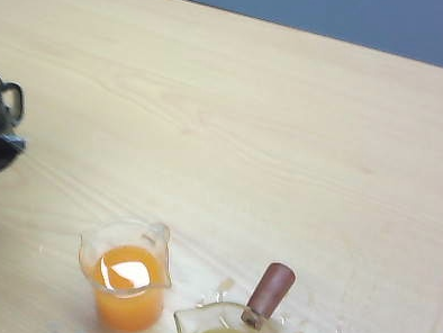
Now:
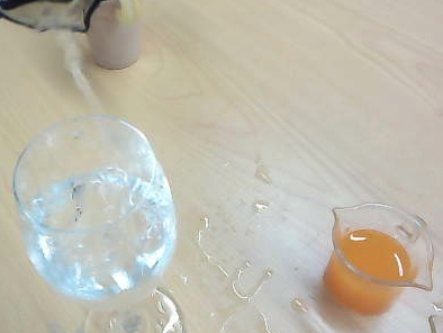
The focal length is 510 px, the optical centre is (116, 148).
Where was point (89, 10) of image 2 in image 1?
moved
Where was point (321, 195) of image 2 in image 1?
[88, 226]
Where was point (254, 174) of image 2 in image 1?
[24, 222]
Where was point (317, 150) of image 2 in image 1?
[83, 185]
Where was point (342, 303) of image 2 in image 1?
[112, 326]
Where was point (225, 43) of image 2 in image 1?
out of view
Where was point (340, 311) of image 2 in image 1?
out of view
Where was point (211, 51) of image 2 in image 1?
out of view
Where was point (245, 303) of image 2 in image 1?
out of view
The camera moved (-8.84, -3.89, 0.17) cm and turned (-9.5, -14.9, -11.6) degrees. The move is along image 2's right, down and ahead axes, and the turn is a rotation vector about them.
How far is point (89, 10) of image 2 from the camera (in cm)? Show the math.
In image 1: it moved, so can't triangulate
Depth: about 18.1 cm
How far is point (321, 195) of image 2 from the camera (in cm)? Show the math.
In image 1: (88, 226)
Lens distortion: small
Corrected for the turn = (88, 226) rotated by (9.5, 14.9, 11.6) degrees = (214, 148)
Shift in x = 214 - 321 = -107 px
Pixels from centre = 214 - 116 = 98 px
Depth = (focal length * move right - pixels from centre * move ahead) / shift = (510 * (-8.84) - 98 * 0.17) / (-107) = (-4508.4 - 16.66) / (-107) = -4525.06 / (-107) = 42.3 cm
